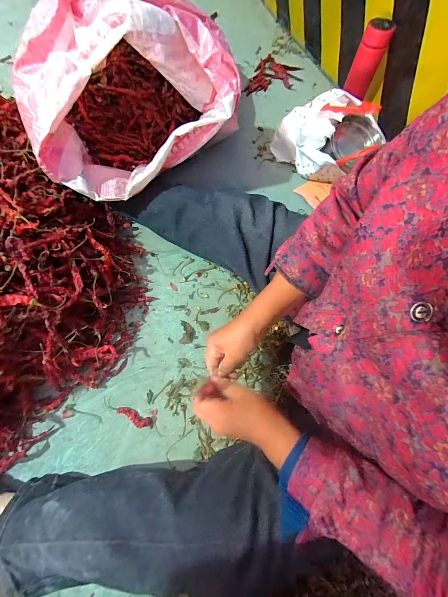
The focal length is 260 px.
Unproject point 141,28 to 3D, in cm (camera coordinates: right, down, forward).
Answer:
(-12.3, -40.1, 39.4)

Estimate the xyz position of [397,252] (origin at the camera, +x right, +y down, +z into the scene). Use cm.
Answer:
(13.9, -3.7, 21.3)

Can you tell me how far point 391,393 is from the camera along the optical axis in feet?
0.705

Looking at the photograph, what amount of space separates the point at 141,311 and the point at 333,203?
425mm

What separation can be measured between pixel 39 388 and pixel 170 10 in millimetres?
686

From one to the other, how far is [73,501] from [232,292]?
443 mm

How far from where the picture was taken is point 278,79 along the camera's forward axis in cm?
89.6

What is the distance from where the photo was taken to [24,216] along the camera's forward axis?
0.474m

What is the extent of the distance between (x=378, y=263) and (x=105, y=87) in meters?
0.720

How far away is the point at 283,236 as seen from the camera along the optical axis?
0.489 metres

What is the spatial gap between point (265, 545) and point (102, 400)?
0.358m

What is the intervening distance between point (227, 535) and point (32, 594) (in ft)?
1.073

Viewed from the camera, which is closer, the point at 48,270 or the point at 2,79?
the point at 48,270

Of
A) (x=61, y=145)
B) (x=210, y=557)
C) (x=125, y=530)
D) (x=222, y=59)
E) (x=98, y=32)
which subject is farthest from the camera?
(x=61, y=145)

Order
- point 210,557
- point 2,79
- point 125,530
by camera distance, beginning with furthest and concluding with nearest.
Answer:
1. point 2,79
2. point 125,530
3. point 210,557

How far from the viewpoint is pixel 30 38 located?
0.425 meters

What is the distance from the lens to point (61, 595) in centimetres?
40.6

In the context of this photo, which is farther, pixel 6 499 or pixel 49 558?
pixel 6 499

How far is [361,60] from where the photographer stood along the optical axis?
2.172ft

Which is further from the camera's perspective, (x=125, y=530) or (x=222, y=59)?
(x=222, y=59)

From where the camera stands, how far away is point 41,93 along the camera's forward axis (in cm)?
42.6

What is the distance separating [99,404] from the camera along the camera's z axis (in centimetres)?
50.6

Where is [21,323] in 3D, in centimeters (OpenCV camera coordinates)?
(-32.3, 3.9, 42.2)
